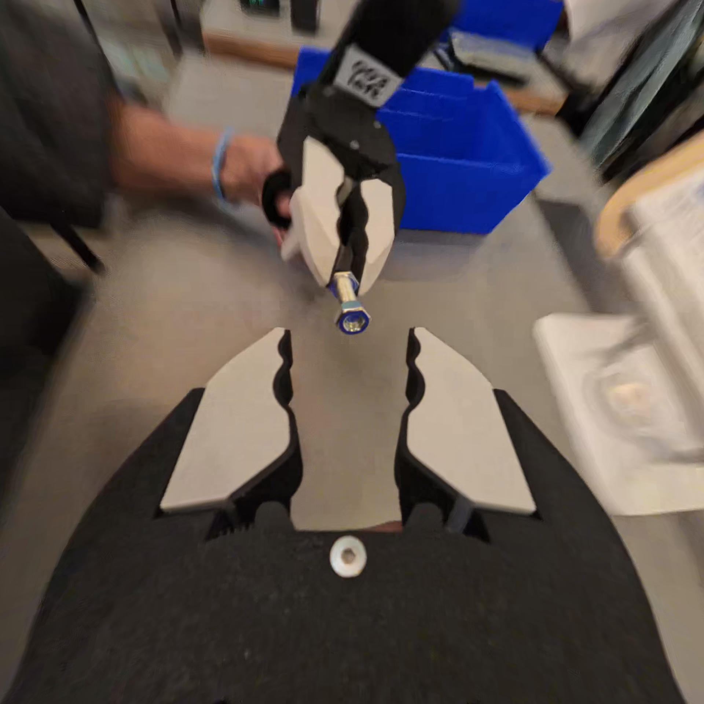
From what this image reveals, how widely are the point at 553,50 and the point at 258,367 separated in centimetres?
133.7

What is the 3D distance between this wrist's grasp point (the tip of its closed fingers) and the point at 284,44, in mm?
682

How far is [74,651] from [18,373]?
0.32 m

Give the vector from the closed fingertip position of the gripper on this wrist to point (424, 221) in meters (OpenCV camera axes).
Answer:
(0.098, -0.165, 0.252)

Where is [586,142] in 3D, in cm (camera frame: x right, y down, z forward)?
(79.2, -70.8, 99.6)

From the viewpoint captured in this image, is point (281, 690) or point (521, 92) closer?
point (281, 690)

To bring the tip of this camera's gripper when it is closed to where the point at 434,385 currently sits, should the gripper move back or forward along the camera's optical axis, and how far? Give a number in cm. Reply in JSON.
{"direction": "back", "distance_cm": 5.1}

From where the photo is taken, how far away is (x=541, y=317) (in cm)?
38.2

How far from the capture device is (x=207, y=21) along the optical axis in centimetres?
52.2

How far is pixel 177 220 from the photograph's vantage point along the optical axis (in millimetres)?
342

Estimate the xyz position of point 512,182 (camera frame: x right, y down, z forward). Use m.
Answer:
(0.188, -0.198, 0.345)

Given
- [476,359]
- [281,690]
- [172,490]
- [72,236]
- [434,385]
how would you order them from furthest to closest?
[72,236], [476,359], [434,385], [172,490], [281,690]

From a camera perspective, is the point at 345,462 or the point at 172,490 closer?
the point at 172,490

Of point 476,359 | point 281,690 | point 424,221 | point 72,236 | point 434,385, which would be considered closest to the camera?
point 281,690

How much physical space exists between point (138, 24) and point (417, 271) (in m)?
2.98

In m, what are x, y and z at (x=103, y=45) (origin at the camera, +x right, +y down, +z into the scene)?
(-1.474, -1.820, 1.752)

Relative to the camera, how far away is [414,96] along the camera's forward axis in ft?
1.41

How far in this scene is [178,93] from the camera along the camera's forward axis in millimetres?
454

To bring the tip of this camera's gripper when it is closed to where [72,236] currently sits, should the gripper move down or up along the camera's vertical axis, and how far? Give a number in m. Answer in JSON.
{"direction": "up", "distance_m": 0.231}

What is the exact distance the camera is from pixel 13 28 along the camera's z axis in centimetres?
23.4

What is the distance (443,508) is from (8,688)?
28.0cm

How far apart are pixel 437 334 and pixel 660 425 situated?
0.890 ft

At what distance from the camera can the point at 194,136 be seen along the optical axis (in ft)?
0.95

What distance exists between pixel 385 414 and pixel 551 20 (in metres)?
0.96

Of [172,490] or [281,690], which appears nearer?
[281,690]

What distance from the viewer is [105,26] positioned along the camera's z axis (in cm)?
185.8

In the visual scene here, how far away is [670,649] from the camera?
0.811 feet
